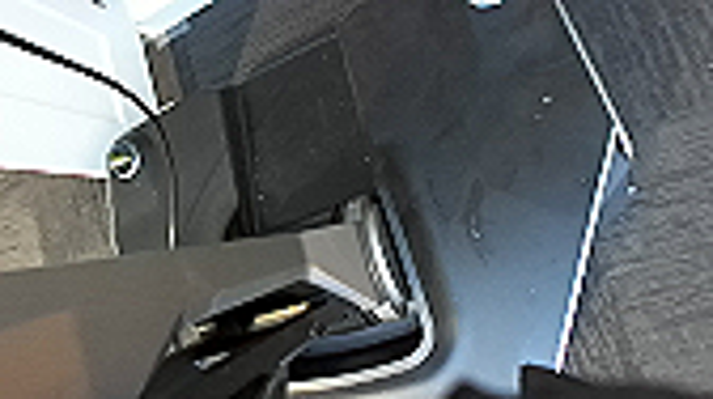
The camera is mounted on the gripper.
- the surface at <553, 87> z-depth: 373 mm
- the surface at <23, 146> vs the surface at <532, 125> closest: the surface at <532, 125>
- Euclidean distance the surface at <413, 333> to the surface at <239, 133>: 357 mm
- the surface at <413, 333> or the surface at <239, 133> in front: the surface at <413, 333>
